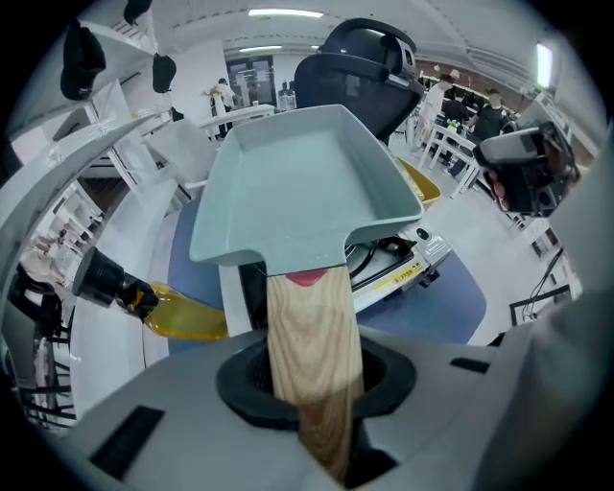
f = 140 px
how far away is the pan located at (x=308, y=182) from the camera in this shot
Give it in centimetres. 13.9 cm
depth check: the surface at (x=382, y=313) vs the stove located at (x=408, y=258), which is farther the surface at (x=382, y=313)
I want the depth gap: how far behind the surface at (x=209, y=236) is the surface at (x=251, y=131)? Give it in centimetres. 3.7 cm
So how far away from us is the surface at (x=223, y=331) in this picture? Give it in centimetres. 15.8 cm
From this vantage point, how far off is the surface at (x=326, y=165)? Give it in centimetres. 14.4 cm
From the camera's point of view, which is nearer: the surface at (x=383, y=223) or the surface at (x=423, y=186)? the surface at (x=383, y=223)
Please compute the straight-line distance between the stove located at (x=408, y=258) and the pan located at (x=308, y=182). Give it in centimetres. 15.7 cm
